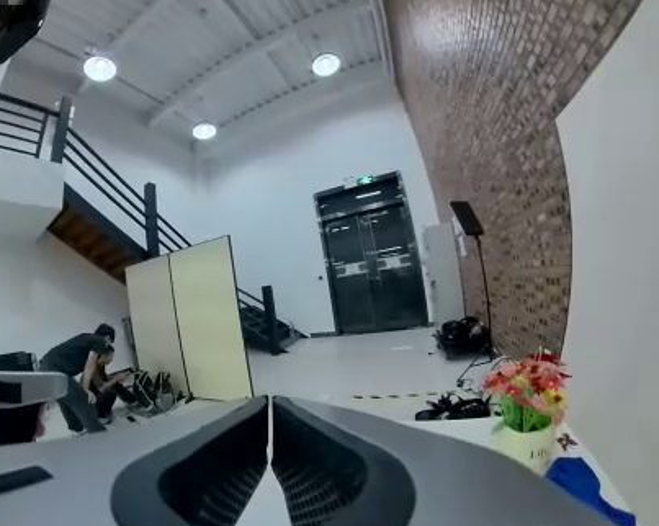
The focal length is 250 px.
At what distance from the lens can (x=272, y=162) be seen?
5.87 metres

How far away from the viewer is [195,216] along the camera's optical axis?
18.817 feet

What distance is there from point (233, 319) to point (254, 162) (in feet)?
16.27

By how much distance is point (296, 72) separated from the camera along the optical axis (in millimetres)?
5002

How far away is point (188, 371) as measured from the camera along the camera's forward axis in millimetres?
2407

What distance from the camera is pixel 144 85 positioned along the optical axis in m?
3.76

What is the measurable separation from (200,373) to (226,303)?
94.5 centimetres

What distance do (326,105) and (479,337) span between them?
578.7cm

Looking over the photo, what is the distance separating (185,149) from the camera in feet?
19.11

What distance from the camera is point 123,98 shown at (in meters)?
3.75

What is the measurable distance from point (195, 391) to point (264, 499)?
2.74 meters

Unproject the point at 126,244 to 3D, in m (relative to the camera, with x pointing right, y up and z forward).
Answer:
(-2.947, 0.329, 2.849)

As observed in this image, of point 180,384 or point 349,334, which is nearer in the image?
point 180,384

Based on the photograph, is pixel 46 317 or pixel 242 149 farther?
pixel 242 149

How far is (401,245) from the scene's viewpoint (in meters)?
5.25

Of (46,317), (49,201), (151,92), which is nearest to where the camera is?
(49,201)

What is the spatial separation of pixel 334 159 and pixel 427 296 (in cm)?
361.1

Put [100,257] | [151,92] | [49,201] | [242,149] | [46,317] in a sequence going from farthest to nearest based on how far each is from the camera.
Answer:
[242,149], [151,92], [100,257], [46,317], [49,201]

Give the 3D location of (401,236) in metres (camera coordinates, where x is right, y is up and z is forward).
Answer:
(1.517, 0.568, 5.255)

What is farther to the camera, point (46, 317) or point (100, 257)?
point (100, 257)

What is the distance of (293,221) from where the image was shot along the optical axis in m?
5.71

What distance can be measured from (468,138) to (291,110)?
4628 millimetres

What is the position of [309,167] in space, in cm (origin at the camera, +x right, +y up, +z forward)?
(-40.9, 226.4, 566.6)
